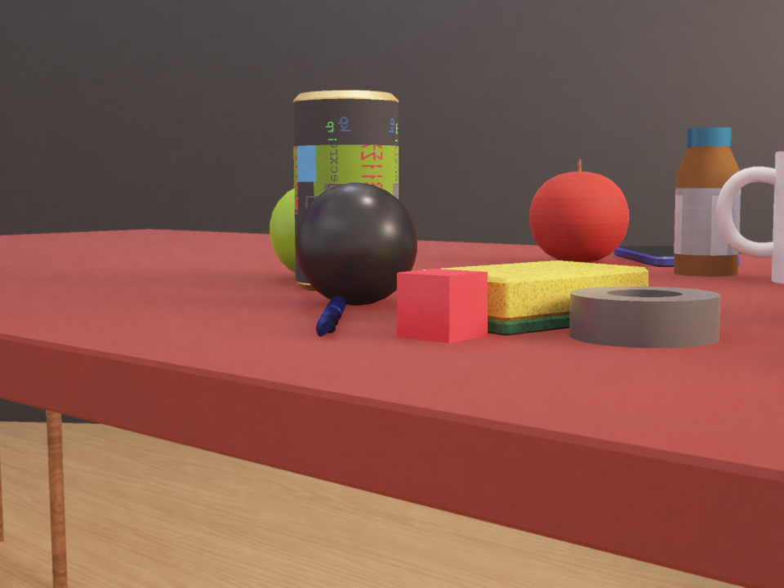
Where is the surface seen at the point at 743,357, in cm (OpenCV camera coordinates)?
(13.4, 2.4, 40.5)

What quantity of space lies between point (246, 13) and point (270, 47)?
0.13m

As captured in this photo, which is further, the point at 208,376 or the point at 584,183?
the point at 584,183

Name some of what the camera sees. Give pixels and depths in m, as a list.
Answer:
- ball [355,242]: 0.545 m
- bottle [701,205]: 0.746 m

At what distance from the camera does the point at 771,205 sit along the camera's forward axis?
3.27 metres

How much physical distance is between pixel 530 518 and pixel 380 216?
0.28m

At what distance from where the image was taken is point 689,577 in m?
2.17

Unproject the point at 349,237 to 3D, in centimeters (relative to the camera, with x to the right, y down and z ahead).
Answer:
(-2.2, -2.9, 54.6)

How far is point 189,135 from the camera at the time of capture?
11.346ft

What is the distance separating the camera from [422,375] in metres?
0.37

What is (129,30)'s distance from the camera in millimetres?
3445

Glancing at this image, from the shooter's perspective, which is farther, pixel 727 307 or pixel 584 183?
pixel 584 183

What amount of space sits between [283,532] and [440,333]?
2.11 m

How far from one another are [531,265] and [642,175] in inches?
113.63

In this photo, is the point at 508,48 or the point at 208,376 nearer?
the point at 208,376

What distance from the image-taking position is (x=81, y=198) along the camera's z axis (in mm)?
3522

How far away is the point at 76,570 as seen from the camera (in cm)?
223.1

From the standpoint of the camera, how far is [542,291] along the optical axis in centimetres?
47.4
